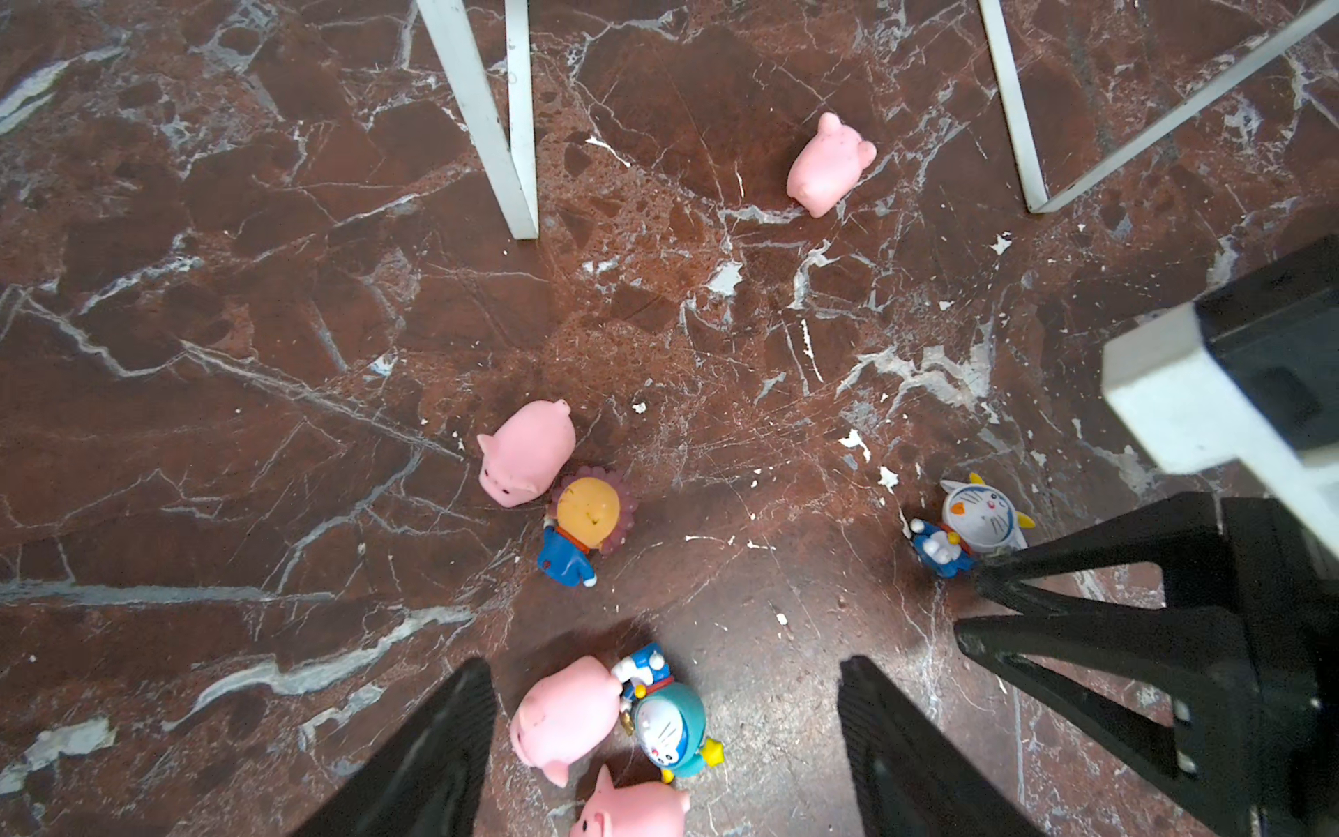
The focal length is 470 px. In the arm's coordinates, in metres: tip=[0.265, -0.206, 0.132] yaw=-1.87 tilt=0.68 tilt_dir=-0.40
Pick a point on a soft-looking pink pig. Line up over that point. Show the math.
Soft-looking pink pig: at (834, 158)
Going straight down, the gripper lands at: (640, 596)
Offset right in the picture ≈ 0.095 m
Offset up in the picture ≈ 0.196 m
Picture right, in the arm's axes = (cos(yaw), sin(yaw)) = (cos(-1.87), sin(-1.87)) = (-0.295, -0.956)
Picture up, in the arm's axes = (-sin(yaw), cos(yaw)) = (0.956, -0.295)
Move = offset right × picture right + offset up × picture up = 0.095 × (-0.295, -0.956) + 0.196 × (0.956, -0.295) = (0.159, -0.149) m
Target = tip + move = (0.265, -0.206) + (0.159, -0.149) = (0.424, -0.355) m
Distance to move = √(0.159² + (-0.149)²) = 0.218 m
Lined up to begin with (within 0.02 m)? 0.218 ≥ 0.02, so no
